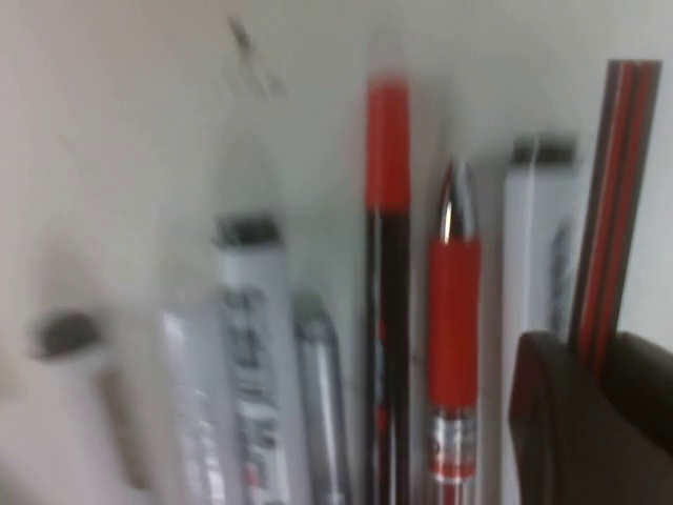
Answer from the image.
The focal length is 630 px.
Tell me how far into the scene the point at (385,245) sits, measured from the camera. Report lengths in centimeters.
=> 17.0 cm, roughly.
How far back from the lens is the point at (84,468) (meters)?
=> The depth is 0.186 m.
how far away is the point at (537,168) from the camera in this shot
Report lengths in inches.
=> It's roughly 6.3 in from the lens.
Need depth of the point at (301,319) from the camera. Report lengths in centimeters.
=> The point at (301,319) sits about 17.6 cm away.
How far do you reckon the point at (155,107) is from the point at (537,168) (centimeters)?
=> Roughly 10.0 cm in a straight line.
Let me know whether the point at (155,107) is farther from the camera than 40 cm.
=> no
